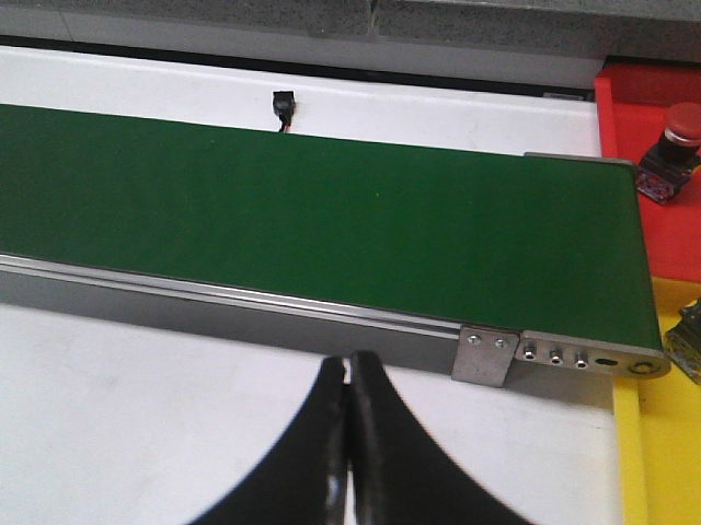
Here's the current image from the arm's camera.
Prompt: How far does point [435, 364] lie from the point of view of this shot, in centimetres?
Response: 36.4

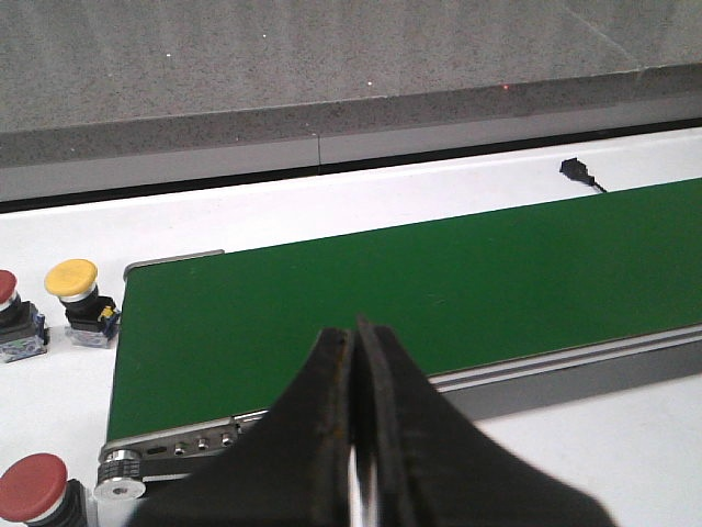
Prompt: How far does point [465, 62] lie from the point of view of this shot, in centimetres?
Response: 63.6

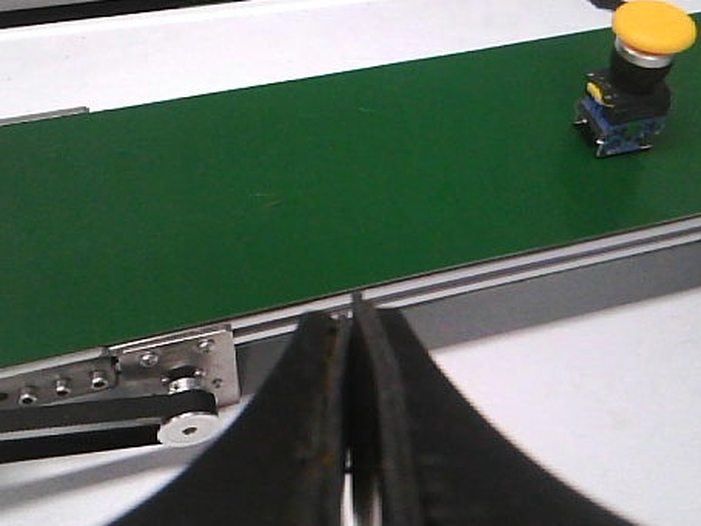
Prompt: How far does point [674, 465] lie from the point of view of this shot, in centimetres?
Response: 37.2

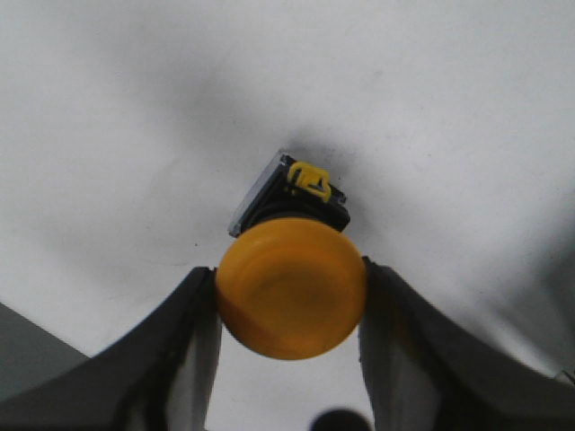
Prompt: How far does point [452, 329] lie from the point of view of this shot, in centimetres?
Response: 8.7

